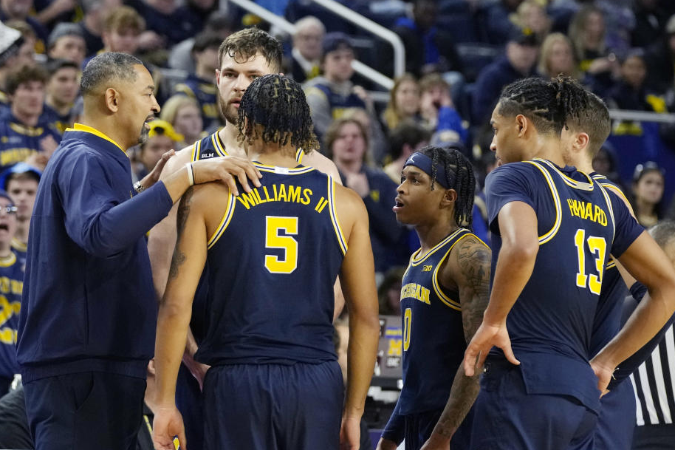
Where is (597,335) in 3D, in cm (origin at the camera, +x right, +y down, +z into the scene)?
(116, 49, 930)

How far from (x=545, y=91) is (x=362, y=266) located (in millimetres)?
1117

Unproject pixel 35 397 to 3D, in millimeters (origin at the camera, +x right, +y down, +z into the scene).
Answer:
(-1188, 676, 8184)

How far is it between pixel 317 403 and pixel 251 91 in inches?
48.3

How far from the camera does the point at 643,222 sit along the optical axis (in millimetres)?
20321

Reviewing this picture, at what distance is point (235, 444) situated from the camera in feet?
24.5

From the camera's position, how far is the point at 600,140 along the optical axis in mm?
10262

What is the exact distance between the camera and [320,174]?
784 centimetres

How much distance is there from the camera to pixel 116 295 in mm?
8263

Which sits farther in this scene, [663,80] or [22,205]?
[663,80]

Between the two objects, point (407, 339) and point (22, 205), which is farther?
point (22, 205)

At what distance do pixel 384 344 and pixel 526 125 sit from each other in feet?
16.8

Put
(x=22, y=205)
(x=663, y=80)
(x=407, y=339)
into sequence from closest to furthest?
1. (x=407, y=339)
2. (x=22, y=205)
3. (x=663, y=80)

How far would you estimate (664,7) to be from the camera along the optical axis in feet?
96.4

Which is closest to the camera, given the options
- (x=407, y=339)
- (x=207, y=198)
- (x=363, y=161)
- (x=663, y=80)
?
(x=207, y=198)

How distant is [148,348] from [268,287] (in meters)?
0.99

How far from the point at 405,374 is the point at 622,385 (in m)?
1.19

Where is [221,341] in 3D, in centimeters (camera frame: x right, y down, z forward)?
(-42, 43, 764)

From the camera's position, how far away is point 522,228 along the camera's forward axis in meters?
7.54

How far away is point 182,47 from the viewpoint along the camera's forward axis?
70.0ft

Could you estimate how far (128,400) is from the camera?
8349 mm

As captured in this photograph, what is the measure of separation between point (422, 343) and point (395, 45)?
596 inches

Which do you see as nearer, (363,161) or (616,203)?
(616,203)
